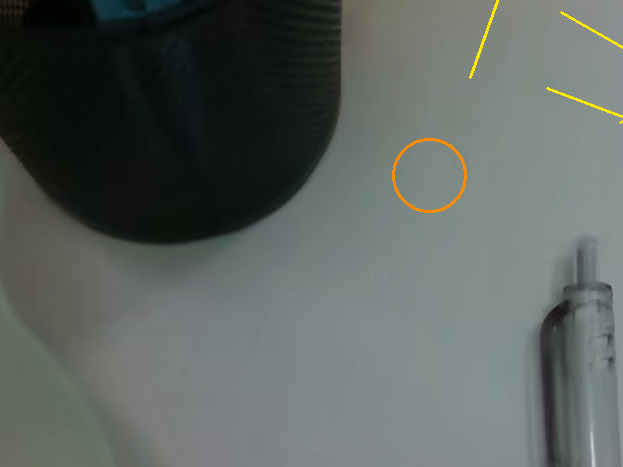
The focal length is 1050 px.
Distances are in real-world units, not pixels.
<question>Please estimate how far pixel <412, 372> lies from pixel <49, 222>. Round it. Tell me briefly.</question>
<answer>Going straight from pixel <412, 372> to pixel <49, 222> covers 0.09 metres.</answer>
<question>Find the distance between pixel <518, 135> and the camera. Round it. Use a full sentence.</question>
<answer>From the viewpoint of this photo, pixel <518, 135> is 0.25 metres away.</answer>
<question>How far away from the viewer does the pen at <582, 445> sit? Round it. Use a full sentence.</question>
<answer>The range from the camera to the pen at <582, 445> is 0.22 metres.</answer>
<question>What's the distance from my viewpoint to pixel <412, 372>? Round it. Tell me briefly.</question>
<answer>The camera sees pixel <412, 372> at a depth of 0.24 metres.</answer>
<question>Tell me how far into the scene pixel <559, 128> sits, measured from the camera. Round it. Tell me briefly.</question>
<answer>Pixel <559, 128> sits 0.25 metres from the camera.</answer>
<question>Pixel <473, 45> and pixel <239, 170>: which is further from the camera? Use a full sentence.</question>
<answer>Of pixel <473, 45> and pixel <239, 170>, the camera is farther from pixel <473, 45>.</answer>
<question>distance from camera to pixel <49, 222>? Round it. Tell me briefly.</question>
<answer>Pixel <49, 222> has a depth from the camera of 0.25 metres.</answer>
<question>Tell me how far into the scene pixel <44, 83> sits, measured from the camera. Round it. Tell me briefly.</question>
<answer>Pixel <44, 83> is at a depth of 0.17 metres.</answer>
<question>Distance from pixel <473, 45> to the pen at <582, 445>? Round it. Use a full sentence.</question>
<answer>Taking depth into account, the pen at <582, 445> and pixel <473, 45> are 0.10 metres apart.</answer>
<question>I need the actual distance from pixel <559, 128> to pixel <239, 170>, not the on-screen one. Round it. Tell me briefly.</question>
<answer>The 3D distance between pixel <559, 128> and pixel <239, 170> comes to 0.08 metres.</answer>
